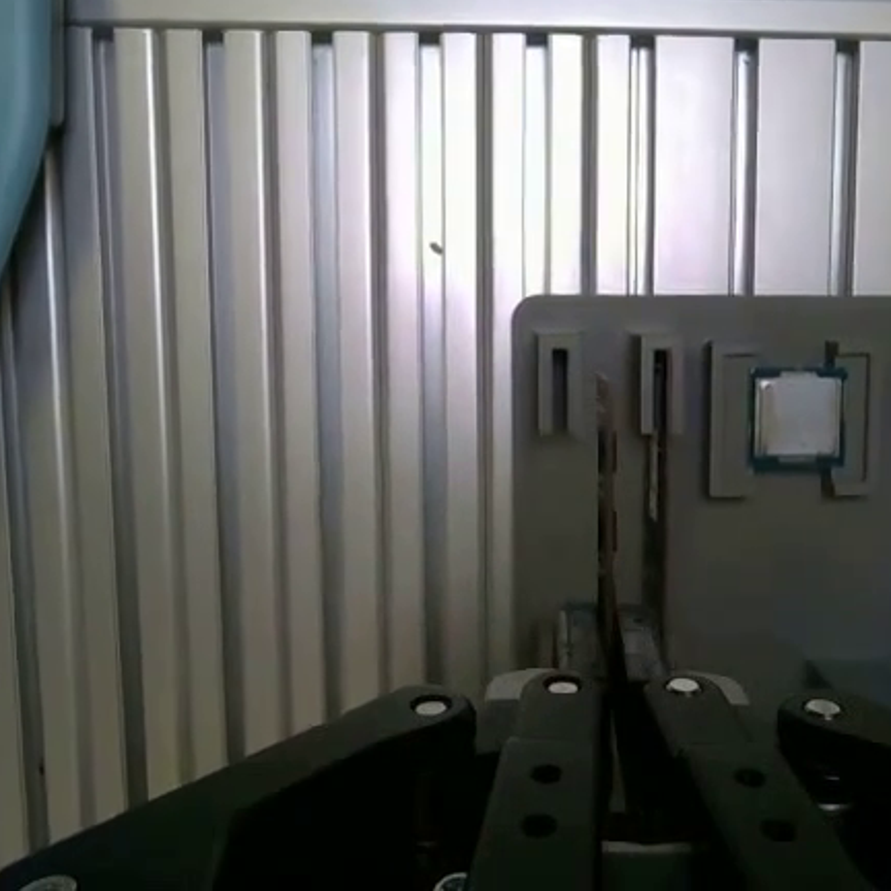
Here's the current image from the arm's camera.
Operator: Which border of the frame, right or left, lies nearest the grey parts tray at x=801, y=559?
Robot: Right
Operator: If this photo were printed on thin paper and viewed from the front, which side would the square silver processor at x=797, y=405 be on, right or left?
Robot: Right
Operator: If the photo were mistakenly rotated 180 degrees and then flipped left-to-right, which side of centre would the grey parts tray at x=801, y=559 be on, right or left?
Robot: Right
